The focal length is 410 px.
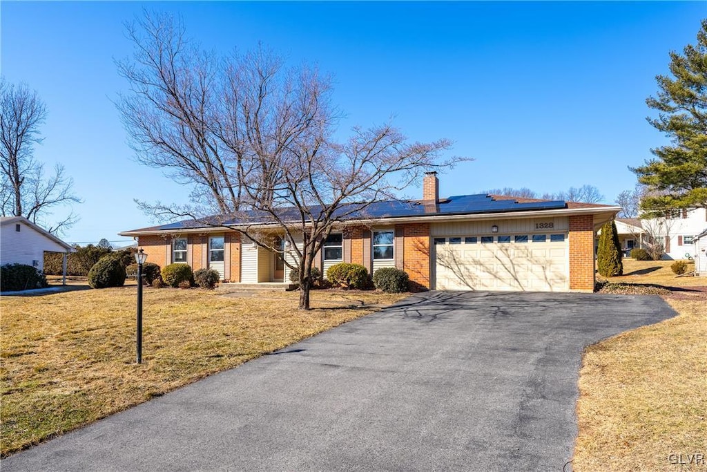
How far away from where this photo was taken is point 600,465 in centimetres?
324

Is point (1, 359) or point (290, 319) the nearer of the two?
point (1, 359)

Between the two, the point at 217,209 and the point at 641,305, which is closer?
the point at 641,305

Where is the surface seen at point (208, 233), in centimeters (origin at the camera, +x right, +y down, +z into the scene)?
(-712, -14, 2041)

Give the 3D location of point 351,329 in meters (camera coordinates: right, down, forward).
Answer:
(-0.05, 2.07, 9.23)

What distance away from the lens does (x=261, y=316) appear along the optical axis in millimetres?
10789

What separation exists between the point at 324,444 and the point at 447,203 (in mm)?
15575

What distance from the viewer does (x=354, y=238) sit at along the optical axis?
17406mm

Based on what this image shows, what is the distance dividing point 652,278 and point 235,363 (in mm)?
26116

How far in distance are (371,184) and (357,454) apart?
7857 millimetres

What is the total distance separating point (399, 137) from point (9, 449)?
9.09 metres

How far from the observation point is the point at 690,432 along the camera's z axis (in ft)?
12.1

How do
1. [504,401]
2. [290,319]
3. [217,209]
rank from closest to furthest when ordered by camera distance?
[504,401] < [290,319] < [217,209]

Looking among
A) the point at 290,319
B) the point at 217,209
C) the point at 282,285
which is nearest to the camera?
the point at 290,319

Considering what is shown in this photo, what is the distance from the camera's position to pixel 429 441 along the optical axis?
379cm

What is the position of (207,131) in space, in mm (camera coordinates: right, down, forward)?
(-7919, -5654, 22484)

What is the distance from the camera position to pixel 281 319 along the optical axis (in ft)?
33.7

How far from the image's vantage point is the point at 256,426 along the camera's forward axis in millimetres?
4168

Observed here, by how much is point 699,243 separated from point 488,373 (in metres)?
27.3

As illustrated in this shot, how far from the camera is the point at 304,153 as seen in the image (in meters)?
10.6

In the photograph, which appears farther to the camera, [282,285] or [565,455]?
[282,285]

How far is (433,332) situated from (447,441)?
496 centimetres

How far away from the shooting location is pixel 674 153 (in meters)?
18.2
